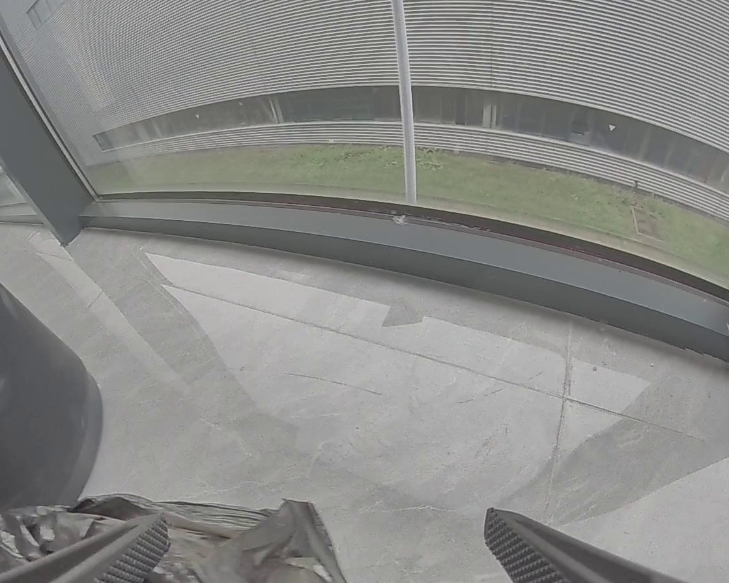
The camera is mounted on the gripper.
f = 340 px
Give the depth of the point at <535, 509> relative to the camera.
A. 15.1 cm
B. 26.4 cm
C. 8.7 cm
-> B
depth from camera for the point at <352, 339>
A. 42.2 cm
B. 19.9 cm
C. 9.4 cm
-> A
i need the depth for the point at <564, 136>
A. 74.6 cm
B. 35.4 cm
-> B
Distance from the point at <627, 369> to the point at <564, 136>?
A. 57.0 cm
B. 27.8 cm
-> B
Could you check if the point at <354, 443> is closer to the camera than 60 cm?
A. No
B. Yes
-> B
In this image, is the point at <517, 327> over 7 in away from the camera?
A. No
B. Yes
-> B
